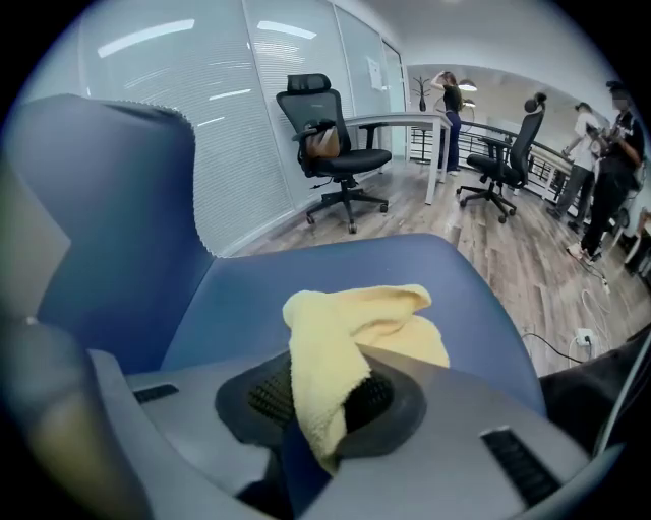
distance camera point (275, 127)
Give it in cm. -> about 85.7cm
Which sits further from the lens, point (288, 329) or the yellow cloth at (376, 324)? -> point (288, 329)
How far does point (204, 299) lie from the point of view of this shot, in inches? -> about 6.8in
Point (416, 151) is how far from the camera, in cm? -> about 275.6cm
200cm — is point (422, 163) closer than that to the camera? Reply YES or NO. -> NO
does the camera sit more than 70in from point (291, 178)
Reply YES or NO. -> NO
